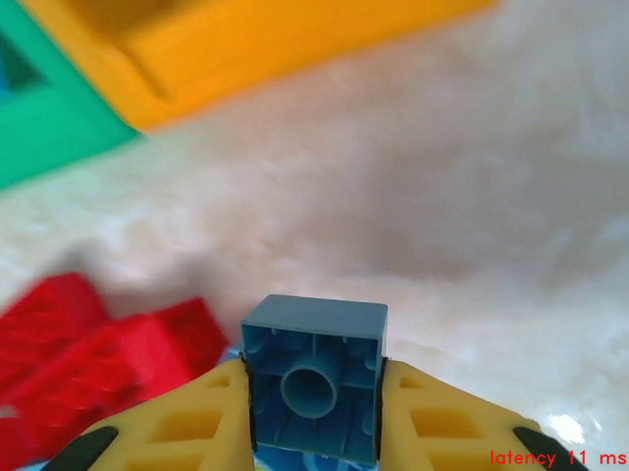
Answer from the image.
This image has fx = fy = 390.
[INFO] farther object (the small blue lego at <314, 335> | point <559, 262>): Point <559, 262>.
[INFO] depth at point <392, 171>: 0.142 m.
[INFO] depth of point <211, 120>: 0.158 m.
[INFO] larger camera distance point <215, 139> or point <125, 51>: Point <215, 139>.
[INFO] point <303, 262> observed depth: 0.152 m.
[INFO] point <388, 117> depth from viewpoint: 0.141 m.
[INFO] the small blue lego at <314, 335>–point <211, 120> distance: 0.110 m.
